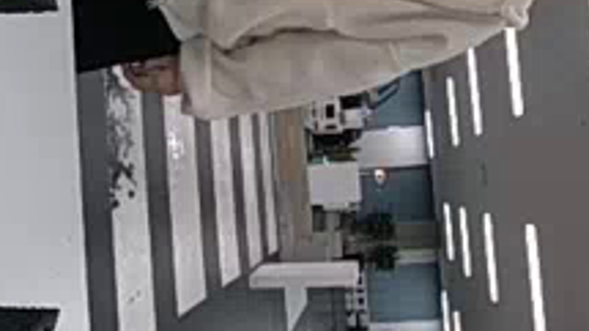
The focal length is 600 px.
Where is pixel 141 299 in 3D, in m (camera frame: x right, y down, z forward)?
(-0.708, 0.617, 2.715)

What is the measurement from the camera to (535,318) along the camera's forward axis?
635.7 centimetres

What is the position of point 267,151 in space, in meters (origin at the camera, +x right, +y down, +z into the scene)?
(-0.302, -0.148, 6.383)

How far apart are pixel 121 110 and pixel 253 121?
3072 mm

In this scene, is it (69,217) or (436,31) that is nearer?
(69,217)

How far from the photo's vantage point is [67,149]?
2.253 ft

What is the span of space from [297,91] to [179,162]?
251.1 centimetres

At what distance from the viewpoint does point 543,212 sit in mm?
5770

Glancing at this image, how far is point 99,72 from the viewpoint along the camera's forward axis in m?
2.475

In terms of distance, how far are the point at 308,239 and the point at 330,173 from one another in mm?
1249

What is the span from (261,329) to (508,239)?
3.584 meters

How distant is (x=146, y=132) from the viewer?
2.950 metres

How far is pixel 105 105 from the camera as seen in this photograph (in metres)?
2.495

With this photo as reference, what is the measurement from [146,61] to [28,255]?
515mm

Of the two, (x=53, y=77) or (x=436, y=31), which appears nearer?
(x=53, y=77)

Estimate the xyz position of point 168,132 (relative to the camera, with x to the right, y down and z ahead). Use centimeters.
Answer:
(-70.0, -18.3, 326.7)

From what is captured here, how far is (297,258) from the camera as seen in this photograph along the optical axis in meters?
7.284

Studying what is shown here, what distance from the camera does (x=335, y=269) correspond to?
5186mm

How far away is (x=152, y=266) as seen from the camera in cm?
287.4

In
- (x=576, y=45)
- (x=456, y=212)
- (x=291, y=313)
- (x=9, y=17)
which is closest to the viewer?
(x=9, y=17)

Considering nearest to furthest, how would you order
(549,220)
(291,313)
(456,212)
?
(549,220) < (291,313) < (456,212)

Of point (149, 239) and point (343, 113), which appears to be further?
point (343, 113)

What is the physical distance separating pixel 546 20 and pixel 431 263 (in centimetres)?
578.3
